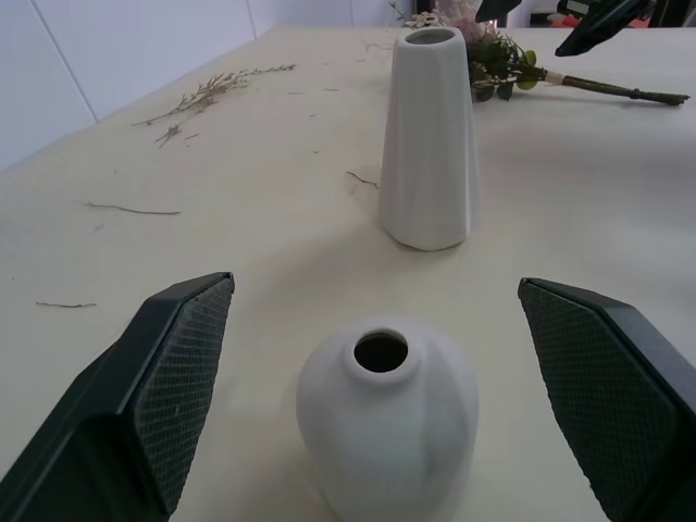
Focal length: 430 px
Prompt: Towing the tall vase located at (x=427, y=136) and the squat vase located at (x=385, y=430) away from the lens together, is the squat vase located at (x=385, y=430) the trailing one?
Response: yes

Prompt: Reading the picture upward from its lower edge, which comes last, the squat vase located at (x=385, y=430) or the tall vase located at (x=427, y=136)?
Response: the tall vase

